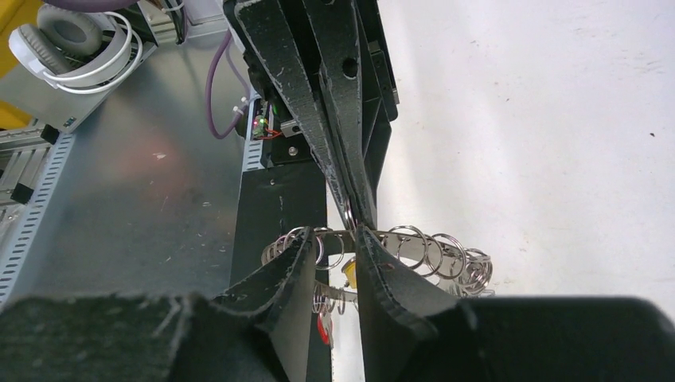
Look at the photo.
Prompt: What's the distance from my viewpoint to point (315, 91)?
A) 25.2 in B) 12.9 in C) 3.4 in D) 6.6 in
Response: D

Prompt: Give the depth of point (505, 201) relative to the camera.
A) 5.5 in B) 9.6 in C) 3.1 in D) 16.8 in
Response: D

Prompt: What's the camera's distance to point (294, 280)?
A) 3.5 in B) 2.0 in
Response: A

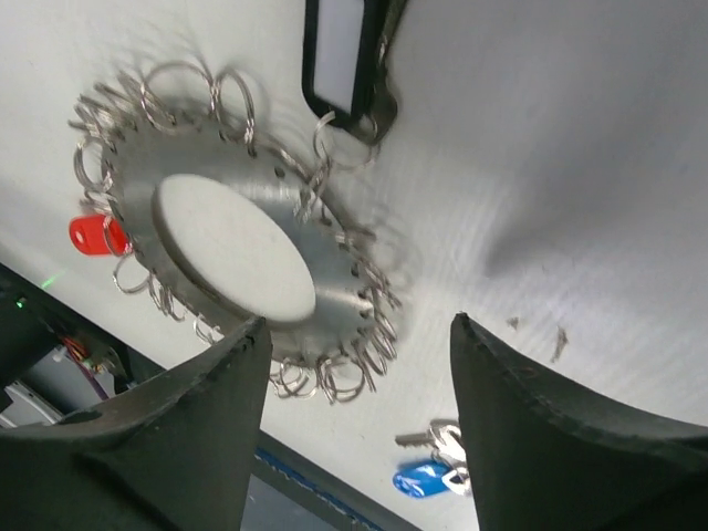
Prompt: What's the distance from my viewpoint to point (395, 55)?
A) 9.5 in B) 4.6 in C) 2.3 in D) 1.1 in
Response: B

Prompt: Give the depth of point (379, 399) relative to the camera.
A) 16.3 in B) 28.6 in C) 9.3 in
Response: C

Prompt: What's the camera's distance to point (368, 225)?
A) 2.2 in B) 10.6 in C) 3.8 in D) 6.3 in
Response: D

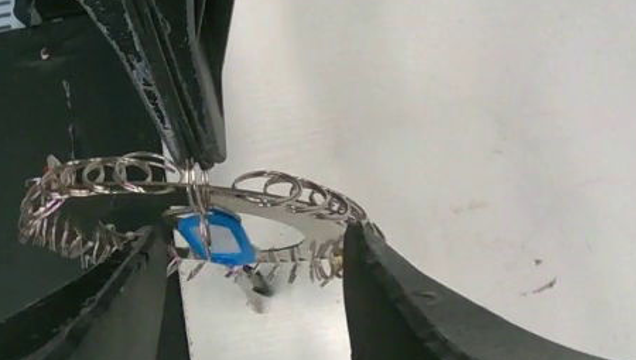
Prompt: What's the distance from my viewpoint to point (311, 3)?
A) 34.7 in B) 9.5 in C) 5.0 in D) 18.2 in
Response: D

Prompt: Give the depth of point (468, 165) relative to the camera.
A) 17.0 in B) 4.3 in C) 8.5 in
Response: A

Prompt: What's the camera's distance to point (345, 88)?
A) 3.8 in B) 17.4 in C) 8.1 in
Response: B

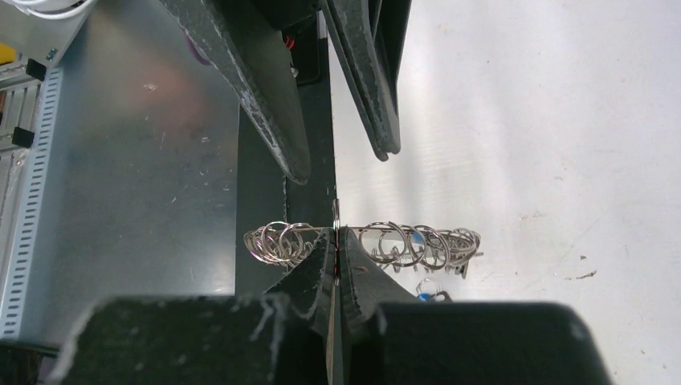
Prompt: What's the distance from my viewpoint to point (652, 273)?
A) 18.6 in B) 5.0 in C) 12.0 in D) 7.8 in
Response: C

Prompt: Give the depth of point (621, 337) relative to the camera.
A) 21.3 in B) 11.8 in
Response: B

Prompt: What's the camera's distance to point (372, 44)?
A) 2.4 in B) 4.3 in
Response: B

